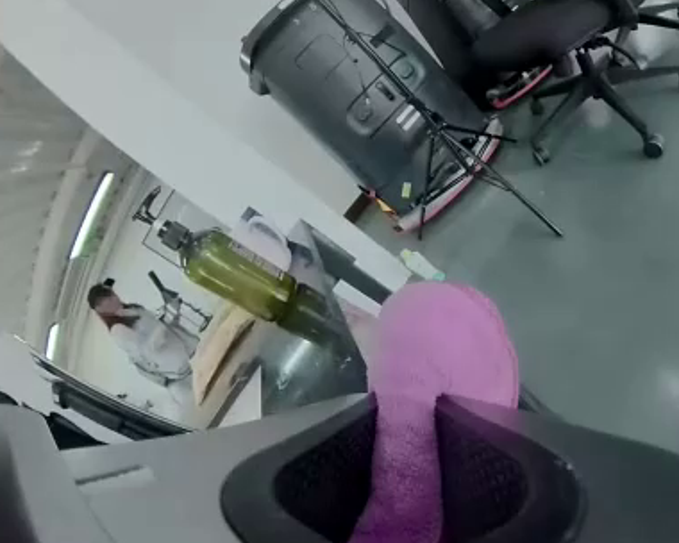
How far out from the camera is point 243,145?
771mm

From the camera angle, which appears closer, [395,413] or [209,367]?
[395,413]

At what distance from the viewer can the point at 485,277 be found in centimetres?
75.5

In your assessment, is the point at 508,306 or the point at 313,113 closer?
the point at 508,306

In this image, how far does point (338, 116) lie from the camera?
3.053ft

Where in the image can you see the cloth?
(436, 350)

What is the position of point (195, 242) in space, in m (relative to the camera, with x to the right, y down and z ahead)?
(-0.145, -0.028, 0.266)

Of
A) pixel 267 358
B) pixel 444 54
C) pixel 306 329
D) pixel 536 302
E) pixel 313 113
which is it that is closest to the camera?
pixel 306 329

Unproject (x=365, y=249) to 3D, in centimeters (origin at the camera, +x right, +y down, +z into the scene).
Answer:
(9.1, -8.1, 96.8)

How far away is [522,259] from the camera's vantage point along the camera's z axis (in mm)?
667

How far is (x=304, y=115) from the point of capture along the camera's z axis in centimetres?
96.9

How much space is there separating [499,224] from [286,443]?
3.120ft

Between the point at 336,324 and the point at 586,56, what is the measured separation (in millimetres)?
1120

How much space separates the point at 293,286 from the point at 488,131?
116.5cm

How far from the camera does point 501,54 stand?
1.865 ft

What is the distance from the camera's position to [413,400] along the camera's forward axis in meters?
0.10

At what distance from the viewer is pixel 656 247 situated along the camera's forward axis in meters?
0.35

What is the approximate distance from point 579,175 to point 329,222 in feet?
2.77
